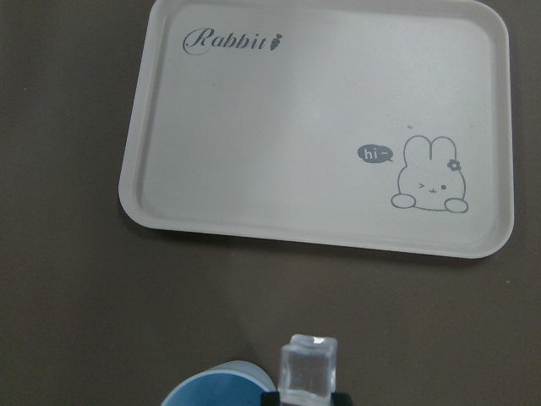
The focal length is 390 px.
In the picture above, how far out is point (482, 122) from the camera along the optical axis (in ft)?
1.054

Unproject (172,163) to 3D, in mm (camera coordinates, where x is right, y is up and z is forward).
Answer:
(-82, 32, 326)

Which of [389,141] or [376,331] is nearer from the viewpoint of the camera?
[376,331]

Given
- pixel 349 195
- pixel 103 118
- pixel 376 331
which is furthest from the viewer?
pixel 103 118

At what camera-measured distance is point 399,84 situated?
0.332 metres

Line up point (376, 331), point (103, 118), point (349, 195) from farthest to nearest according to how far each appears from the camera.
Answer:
point (103, 118) → point (349, 195) → point (376, 331)

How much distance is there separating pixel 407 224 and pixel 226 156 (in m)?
0.155

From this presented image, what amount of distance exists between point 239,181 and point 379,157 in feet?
0.379

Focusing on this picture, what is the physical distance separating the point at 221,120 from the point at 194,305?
0.503 feet

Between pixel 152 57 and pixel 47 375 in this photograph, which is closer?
pixel 47 375

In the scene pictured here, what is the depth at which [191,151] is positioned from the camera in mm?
328

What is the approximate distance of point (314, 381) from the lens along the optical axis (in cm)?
15.9

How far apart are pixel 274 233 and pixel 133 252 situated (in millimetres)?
113

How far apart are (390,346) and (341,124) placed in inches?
7.01

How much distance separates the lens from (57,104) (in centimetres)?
34.2

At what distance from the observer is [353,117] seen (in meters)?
0.327

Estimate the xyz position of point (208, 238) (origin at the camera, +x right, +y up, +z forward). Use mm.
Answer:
(-51, -30, 312)

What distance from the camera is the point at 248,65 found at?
1.120 feet

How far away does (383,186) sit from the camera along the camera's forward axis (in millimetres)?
314

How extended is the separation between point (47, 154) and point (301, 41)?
240 mm

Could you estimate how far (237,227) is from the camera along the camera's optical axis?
311 millimetres

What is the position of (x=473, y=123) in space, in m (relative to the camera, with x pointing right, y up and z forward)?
(0.166, 0.065, 0.322)
